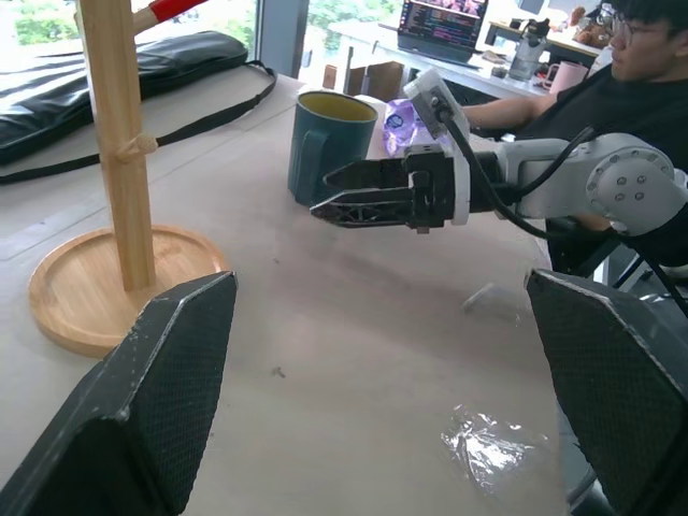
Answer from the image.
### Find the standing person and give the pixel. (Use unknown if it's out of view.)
unknown

### So how far away from us is pixel (184,333) in this picture, in millimetres? Answer in a sentence.
I'd estimate 72 mm.

### Give a pixel on a person, and its distance along the optical axis in millimetres. (Use unknown if it's out of view.)
(634,65), 828 mm

